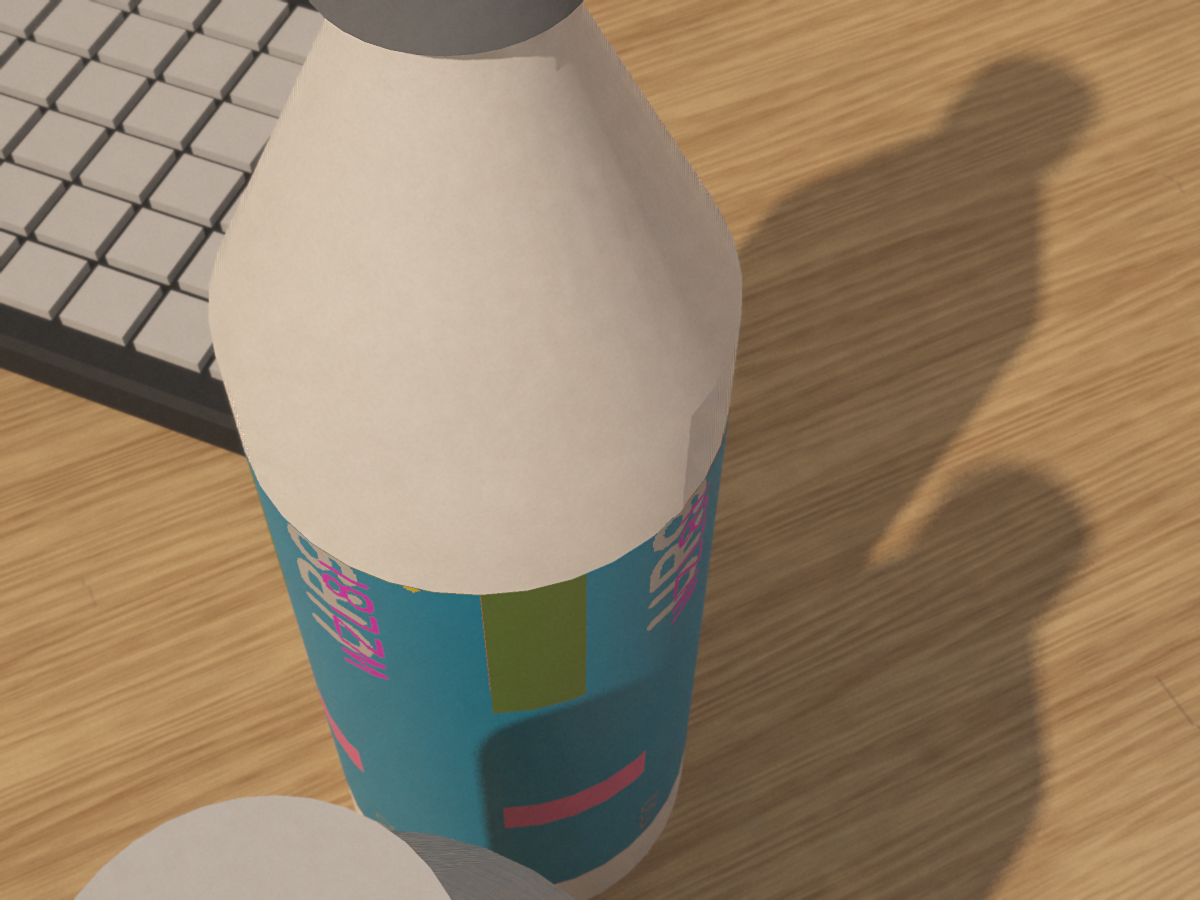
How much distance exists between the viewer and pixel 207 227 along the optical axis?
375 mm

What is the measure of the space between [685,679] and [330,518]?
8.7 cm

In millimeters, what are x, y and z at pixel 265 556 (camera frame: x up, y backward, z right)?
(-23, -342, -71)

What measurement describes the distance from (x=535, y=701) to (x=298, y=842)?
110mm

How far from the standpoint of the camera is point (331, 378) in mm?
176

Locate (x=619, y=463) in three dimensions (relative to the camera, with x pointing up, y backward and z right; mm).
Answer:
(-2, -182, 2)

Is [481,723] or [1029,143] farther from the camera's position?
[1029,143]

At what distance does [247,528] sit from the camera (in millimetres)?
346

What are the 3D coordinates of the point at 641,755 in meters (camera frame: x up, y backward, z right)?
(-0.049, -0.260, 0.007)

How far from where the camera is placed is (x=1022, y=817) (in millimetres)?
311

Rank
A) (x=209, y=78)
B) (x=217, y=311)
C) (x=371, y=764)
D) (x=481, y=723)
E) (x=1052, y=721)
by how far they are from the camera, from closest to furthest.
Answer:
1. (x=217, y=311)
2. (x=481, y=723)
3. (x=371, y=764)
4. (x=1052, y=721)
5. (x=209, y=78)

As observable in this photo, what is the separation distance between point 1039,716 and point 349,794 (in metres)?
0.138

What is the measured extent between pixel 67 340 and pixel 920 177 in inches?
8.28

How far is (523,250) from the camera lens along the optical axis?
6.52 inches

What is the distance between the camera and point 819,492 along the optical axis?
0.352 meters

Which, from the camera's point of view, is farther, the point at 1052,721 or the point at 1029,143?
the point at 1029,143

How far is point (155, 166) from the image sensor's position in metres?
0.382

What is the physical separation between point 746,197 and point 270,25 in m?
0.129

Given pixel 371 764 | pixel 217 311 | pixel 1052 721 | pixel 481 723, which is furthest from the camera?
pixel 1052 721

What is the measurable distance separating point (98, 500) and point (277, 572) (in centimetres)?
4.5

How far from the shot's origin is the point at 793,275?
1.270 ft

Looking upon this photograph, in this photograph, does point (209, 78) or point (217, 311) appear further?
point (209, 78)

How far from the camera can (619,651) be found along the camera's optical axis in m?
0.221
